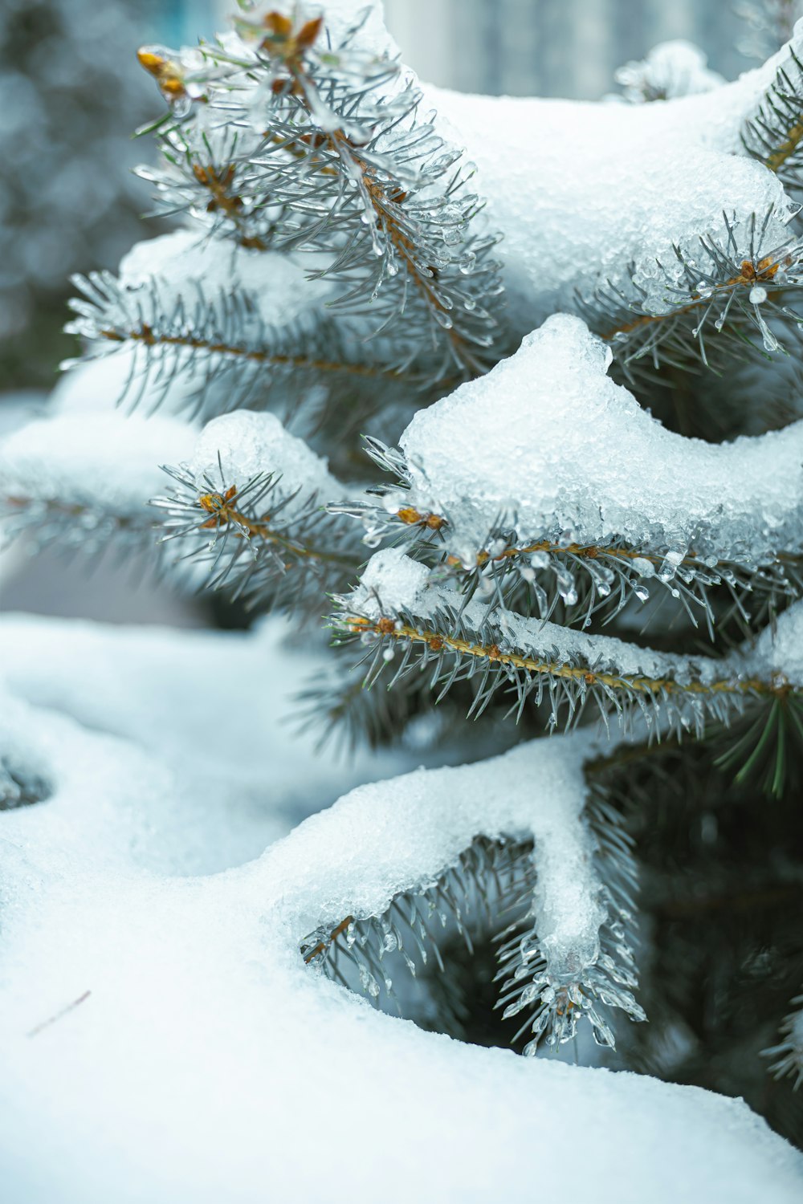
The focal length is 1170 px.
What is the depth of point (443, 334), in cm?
46.7
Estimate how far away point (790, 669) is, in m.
0.451
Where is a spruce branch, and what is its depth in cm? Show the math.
Location: (344, 187)
Opposite edges: (207, 46), (489, 346)
Size in pixels = sqrt((489 - 207)^2 + (346 - 46)^2) = 412 px
Physical size ≈ 14.0 cm
Distance from the camera = focal length * physical size / size in pixels = 1170 * 14.0 / 412 = 39.8 cm
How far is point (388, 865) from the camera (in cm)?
43.8
